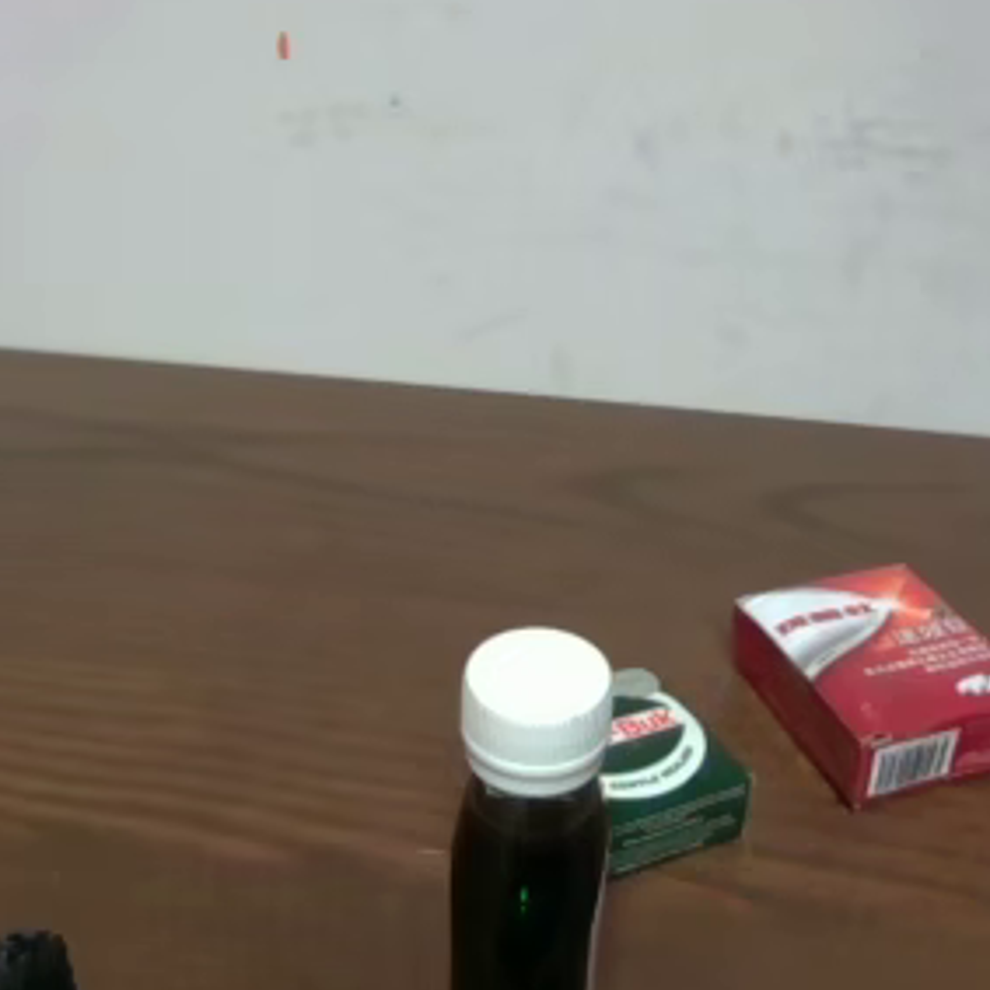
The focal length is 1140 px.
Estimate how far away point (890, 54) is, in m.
0.511
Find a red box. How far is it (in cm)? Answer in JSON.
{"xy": [907, 701], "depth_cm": 35.2}
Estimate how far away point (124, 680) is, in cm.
38.8
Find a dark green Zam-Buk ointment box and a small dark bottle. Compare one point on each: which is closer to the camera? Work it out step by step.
Dark green Zam-Buk ointment box: at (673, 781), depth ~ 32.3 cm
Small dark bottle: at (533, 687), depth ~ 21.5 cm
Comparison: 21.5 < 32.3
Closer: small dark bottle
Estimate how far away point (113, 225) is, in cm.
58.6
